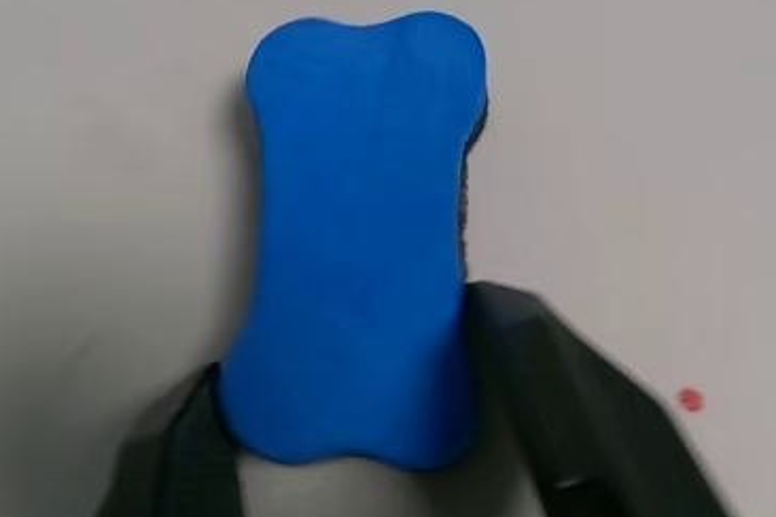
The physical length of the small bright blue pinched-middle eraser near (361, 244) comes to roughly 0.071 m.
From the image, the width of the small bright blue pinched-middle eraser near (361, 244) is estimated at 0.032 m.
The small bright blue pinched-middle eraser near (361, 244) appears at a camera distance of 0.133 m.
